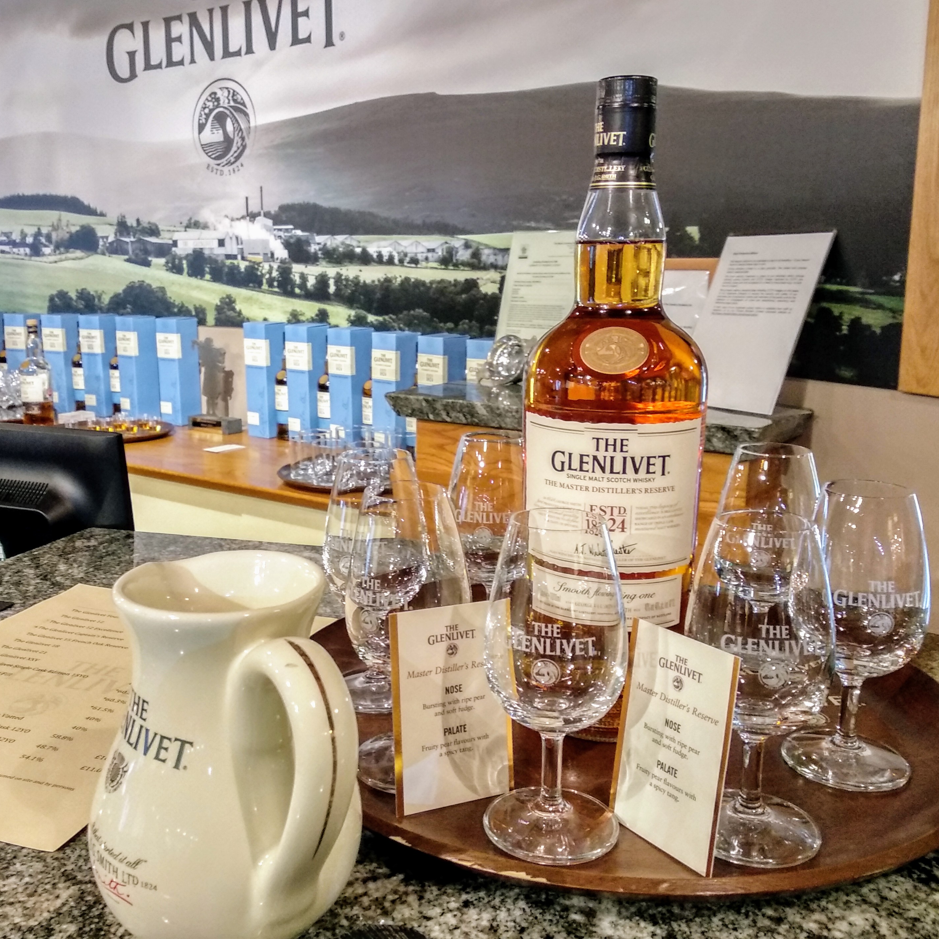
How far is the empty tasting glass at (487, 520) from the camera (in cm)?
58.3
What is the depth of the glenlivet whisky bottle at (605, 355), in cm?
51.5
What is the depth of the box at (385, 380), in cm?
240.2
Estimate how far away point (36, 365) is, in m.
2.771
